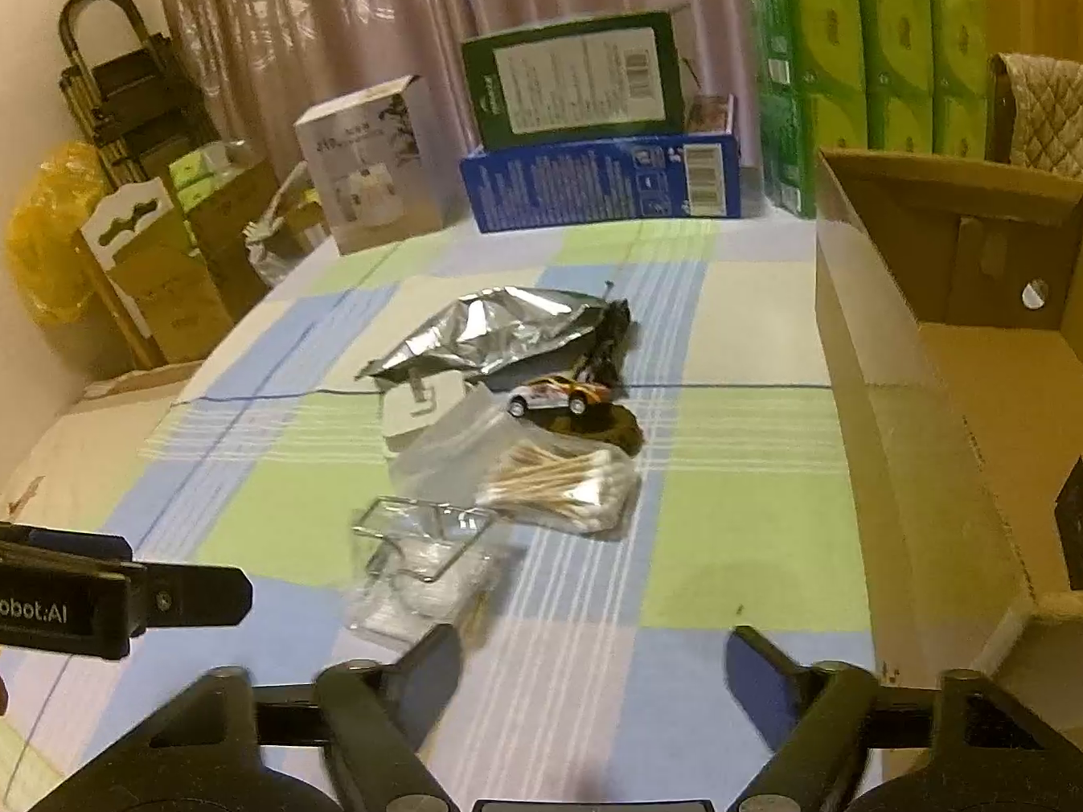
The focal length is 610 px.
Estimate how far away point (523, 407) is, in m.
0.35
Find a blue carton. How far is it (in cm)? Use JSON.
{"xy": [685, 174], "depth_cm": 51.3}
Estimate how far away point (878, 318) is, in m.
0.20
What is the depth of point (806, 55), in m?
0.41
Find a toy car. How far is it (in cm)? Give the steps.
Pixel: (551, 391)
Endpoints: (510, 397), (611, 394)
Size in the image = sqrt((611 - 510)^2 + (397 - 394)^2) = 101 px
Real size: about 6.0 cm
Depth = focal length * real size / size in the image = 610 * 6.0 / 101 = 36.2 cm
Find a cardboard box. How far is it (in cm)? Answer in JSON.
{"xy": [596, 75], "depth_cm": 45.5}
